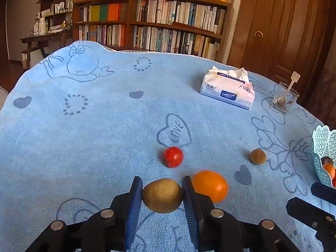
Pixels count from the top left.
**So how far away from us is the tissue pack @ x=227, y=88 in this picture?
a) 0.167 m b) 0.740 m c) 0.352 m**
c)

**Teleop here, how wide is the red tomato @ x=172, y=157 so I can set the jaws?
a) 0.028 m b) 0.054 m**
a)

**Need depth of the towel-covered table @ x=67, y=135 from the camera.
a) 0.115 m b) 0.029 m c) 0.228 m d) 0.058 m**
c)

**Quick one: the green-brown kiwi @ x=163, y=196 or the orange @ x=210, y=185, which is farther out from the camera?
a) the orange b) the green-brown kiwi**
a)

